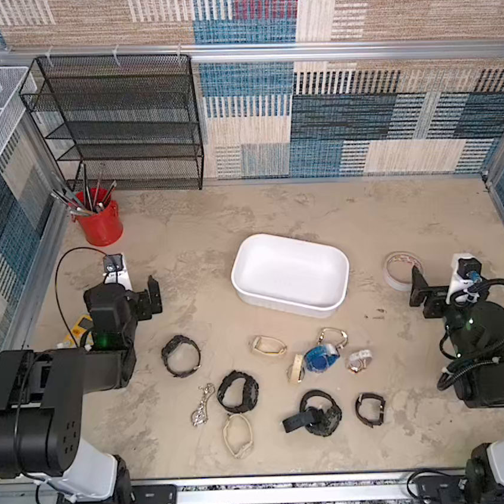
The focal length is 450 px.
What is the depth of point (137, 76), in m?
1.020
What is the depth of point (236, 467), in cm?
79.6
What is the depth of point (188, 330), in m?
0.966
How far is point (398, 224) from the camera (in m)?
1.142
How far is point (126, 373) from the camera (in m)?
0.710
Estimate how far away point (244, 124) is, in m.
1.136
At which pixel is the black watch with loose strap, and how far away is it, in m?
(322, 415), 0.808 m
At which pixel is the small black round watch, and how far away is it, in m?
(370, 407), 0.858 m
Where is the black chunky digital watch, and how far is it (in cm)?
(236, 393), 87.2 cm
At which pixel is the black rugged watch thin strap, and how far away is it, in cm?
(181, 356), 92.3 cm
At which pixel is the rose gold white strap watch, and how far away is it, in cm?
(356, 362), 90.0 cm
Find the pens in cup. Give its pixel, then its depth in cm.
(85, 202), 106.8 cm
